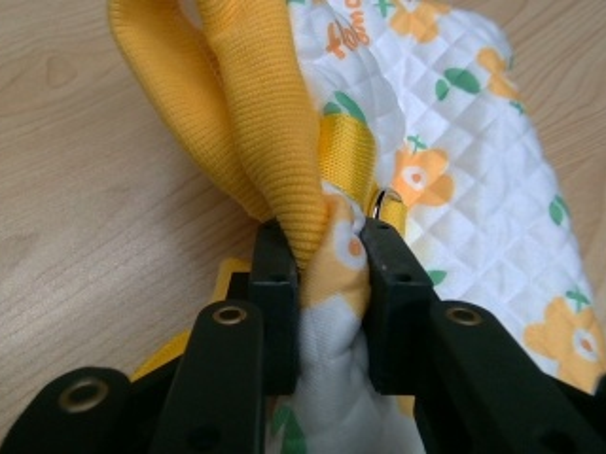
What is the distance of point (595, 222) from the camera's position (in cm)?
18.8

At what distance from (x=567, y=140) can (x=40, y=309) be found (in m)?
0.23

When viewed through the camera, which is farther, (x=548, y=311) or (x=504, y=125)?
(x=504, y=125)

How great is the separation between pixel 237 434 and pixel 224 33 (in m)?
0.08

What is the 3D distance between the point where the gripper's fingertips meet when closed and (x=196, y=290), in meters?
0.05

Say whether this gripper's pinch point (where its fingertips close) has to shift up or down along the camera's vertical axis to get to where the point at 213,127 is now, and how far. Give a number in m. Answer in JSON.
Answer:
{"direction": "up", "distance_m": 0.030}

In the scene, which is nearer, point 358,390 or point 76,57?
point 358,390

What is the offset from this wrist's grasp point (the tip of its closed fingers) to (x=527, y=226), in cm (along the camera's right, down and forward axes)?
(7.5, -0.8, 3.4)

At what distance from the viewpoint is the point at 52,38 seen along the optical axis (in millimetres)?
159

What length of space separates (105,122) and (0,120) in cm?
3.6

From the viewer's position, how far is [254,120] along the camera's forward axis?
0.09m

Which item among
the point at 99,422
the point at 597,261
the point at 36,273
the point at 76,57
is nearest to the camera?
the point at 99,422

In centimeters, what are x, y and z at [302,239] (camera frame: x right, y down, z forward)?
(0.0, 0.3, 8.7)

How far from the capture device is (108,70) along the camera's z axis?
0.16m

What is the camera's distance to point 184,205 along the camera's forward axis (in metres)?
0.15

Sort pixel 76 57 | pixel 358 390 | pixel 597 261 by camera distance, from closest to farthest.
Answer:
pixel 358 390 < pixel 76 57 < pixel 597 261

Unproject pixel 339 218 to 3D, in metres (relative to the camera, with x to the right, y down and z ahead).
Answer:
(0.008, -0.002, 0.089)

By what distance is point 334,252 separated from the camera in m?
0.09

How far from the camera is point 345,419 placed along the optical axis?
0.262ft

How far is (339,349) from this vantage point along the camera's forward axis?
8.1cm

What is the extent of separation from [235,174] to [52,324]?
0.08 meters

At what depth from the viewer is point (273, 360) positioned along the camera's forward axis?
0.257 feet

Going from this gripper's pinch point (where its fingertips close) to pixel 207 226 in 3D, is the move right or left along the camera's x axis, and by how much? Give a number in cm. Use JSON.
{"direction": "left", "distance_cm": 3.8}

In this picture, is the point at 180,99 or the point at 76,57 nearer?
the point at 180,99

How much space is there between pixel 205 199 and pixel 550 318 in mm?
122

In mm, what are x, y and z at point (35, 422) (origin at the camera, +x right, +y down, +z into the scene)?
(-35, 25, 51)

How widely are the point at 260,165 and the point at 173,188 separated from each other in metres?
0.07
